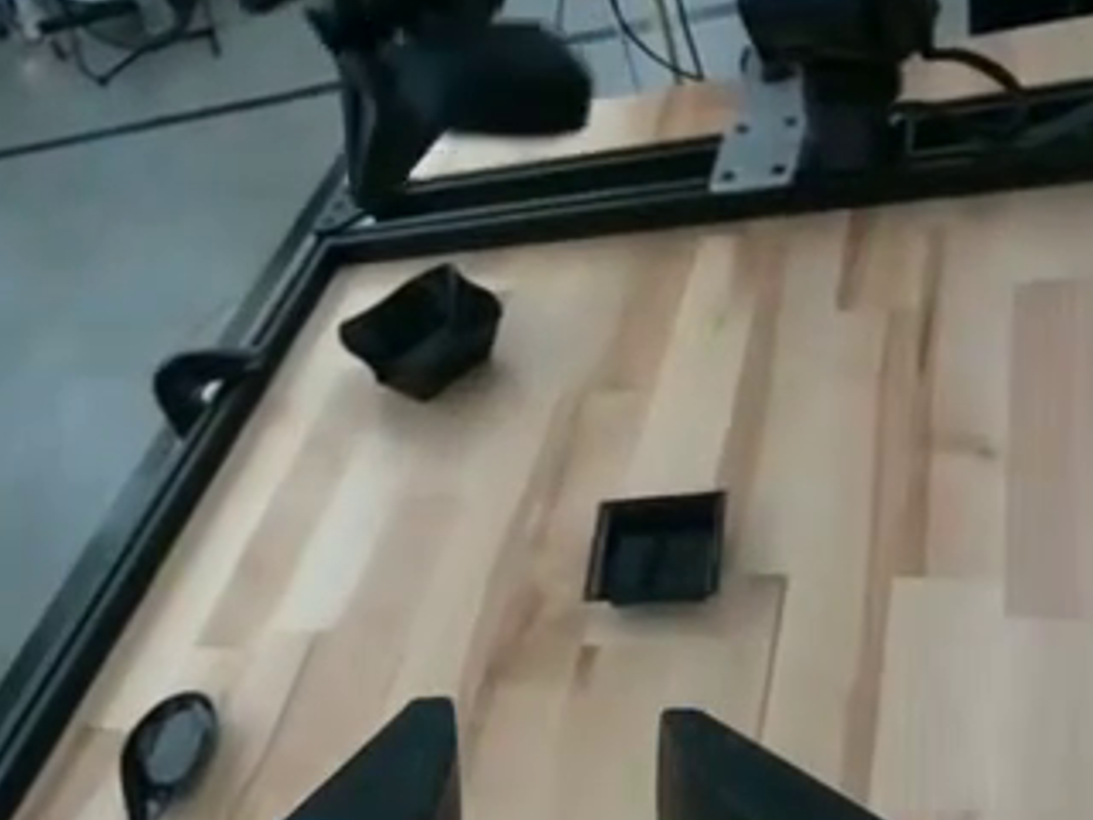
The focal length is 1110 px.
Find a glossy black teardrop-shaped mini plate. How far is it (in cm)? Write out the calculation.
Location: (172, 739)
Edge pixels: (123, 797), (213, 707)
Size in pixels = √((213 - 123)² + (797 - 707)²) = 127 px
True size ≈ 6.0 cm
Depth = focal length · true size / size in pixels = 1110 · 6.0 / 127 = 52.4 cm
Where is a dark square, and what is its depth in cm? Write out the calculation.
Location: (657, 534)
Edge pixels: (593, 554), (722, 546)
Size in pixels = √((722 - 593)² + (554 - 546)²) = 129 px
True size ≈ 6.0 cm
Depth = focal length · true size / size in pixels = 1110 · 6.0 / 129 = 51.6 cm
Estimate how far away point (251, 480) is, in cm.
67.4
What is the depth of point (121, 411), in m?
2.48
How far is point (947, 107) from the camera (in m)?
0.65
